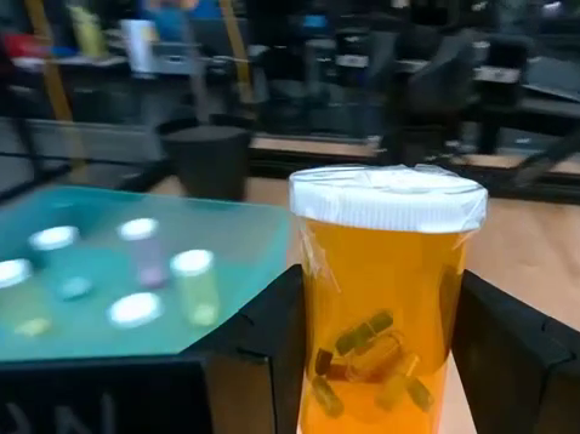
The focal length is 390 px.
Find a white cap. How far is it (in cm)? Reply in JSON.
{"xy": [397, 198], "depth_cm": 8.1}
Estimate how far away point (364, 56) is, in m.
0.375
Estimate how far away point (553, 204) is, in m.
0.548
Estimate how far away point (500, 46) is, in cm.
34.5
